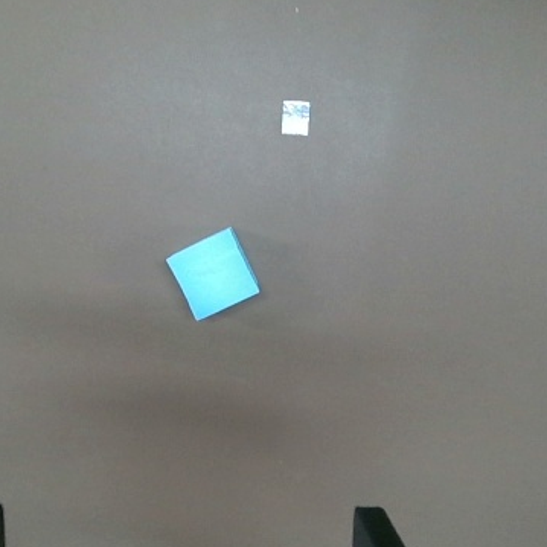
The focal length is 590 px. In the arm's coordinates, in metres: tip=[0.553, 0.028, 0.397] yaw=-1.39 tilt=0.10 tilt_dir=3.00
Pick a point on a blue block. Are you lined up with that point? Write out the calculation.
Blue block: at (215, 276)
Where the gripper would land: (219, 292)
Gap right in the image ≈ -0.003 m
Gap up in the image ≈ 0.014 m
Image right, in the arm's axes = (cos(yaw), sin(yaw)) = (cos(-1.39), sin(-1.39)) = (0.180, -0.984)
Image up, in the arm's axes = (-sin(yaw), cos(yaw)) = (0.984, 0.180)
Move = gap right × image right + gap up × image up = -0.003 × (0.180, -0.984) + 0.014 × (0.984, 0.180) = (0.013, 0.005) m
New position = tip + move = (0.553, 0.028) + (0.013, 0.005) = (0.566, 0.033) m
Length of the move = √(0.013² + 0.005²) = 0.014 m
Lined up (within 0.02 m)? 0.014 < 0.02, so yes
